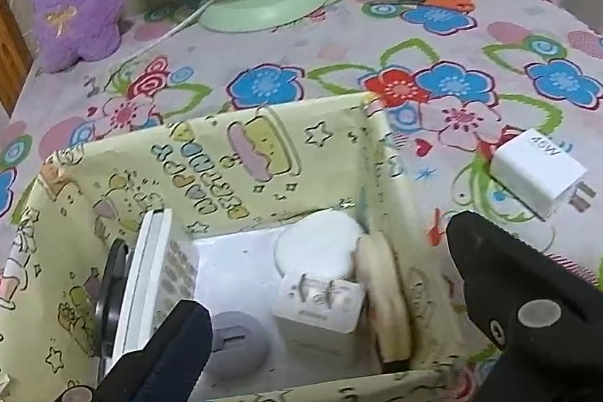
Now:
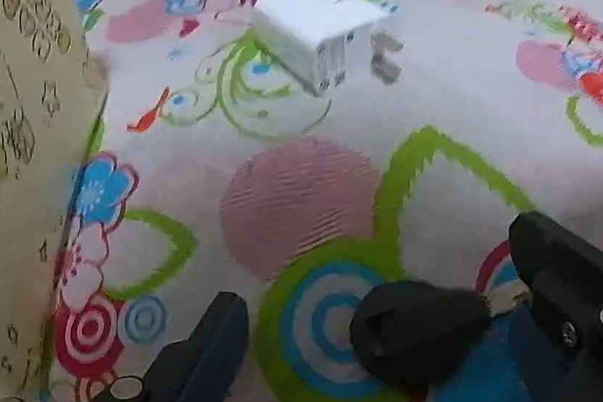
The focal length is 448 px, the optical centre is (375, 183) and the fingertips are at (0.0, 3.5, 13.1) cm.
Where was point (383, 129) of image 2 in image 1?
[589, 249]
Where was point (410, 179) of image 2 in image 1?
out of view
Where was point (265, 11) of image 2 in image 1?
[506, 160]
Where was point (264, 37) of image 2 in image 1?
[500, 173]
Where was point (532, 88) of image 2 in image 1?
out of view
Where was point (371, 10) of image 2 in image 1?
[574, 164]
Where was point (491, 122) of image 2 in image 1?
out of view
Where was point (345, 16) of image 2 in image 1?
[563, 170]
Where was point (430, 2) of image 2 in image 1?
[584, 134]
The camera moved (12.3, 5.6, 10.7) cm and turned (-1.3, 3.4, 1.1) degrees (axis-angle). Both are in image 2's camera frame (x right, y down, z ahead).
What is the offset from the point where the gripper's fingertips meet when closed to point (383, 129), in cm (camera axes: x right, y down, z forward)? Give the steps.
Same point in image 1: (589, 249)
Lens distortion: too large to triangulate
Estimated depth ≈ 17.3 cm
Right of the camera = (x − centre x) × depth ÷ focal length = (383 − 375) × 17.3 ÷ 448 = 0.3 cm
Down from the camera = (y − centre y) × depth ÷ focal length = (129 − 183) × 17.3 ÷ 448 = -2.1 cm
From the fingertips = (right, down, depth) − fingertips = (0.3, -2.1, 17.3) − (0.0, 3.5, 13.1) = (0.3, -5.6, 4.2) cm
Would closing now pinch that exact spot? no
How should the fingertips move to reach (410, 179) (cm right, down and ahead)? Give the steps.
Same point in image 1: out of view, so can't triangulate
Estimated depth ≈ 15.6 cm
Right of the camera = (x − centre x) × depth ÷ focal length = (410 − 375) × 15.6 ÷ 448 = 1.2 cm
Down from the camera = (y − centre y) × depth ÷ focal length = (179 − 183) × 15.6 ÷ 448 = -0.1 cm
From the fingertips = (right, down, depth) − fingertips = (1.2, -0.1, 15.6) − (0.0, 3.5, 13.1) = (1.2, -3.6, 2.5) cm
Would closing now pinch that exact spot? no
